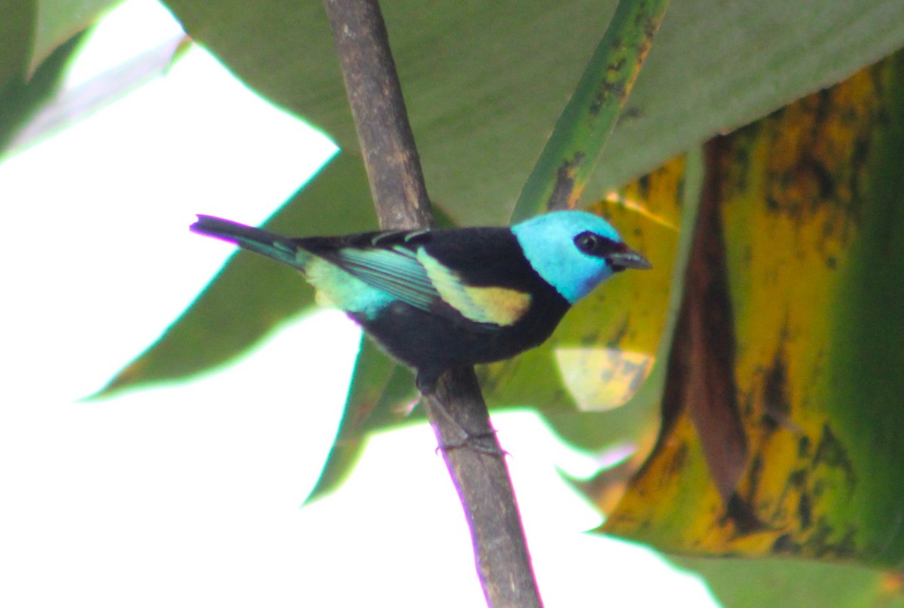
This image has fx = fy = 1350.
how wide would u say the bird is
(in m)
0.05 m
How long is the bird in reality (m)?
0.12 m
